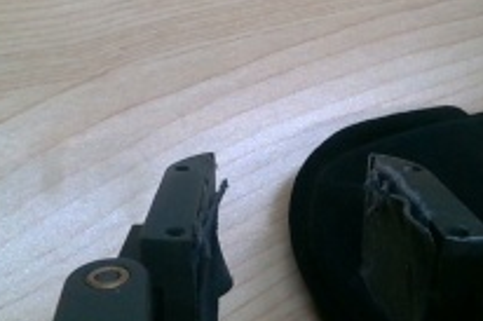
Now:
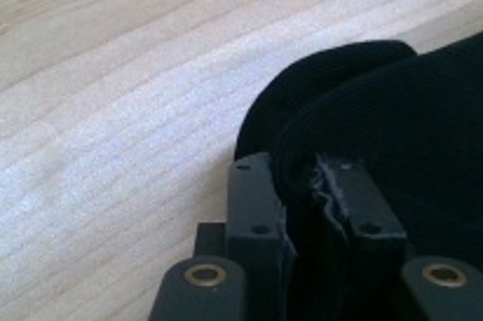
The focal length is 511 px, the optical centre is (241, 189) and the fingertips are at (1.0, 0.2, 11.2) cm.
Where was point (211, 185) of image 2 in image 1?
[272, 215]
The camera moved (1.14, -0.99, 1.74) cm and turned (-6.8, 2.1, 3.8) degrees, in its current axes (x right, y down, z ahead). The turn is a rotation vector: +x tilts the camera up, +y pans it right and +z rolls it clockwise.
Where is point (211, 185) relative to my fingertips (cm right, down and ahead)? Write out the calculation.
Match in image 1: (272, 215)
Lens distortion: small
Corrected for the turn = (272, 215) rotated by (6.8, -2.1, -3.8) degrees = (253, 153)
Shift in x = 253 − 211 = 42 px
Pixels from centre = 253 − 241 = 12 px
Depth = (focal length × move right − pixels from centre × move ahead) / shift = (511 × 1.14 − 12 × 1.74) / 42 = (582.54 − 20.88) / 42 = 561.66 / 42 = 13.4 cm
Right of the camera = (x − centre x) × depth / focal length = (211 − 241) × 13.4 / 511 = -0.8 cm
Down from the camera = (y − centre y) × depth / focal length = (185 − 189) × 13.4 / 511 = -0.1 cm
Offset = (right, down, depth) − fingertips = (-0.8, -0.1, 13.4) − (1.0, 0.2, 11.2) = (-1.8, -0.3, 2.2) cm
Between the fingers? no
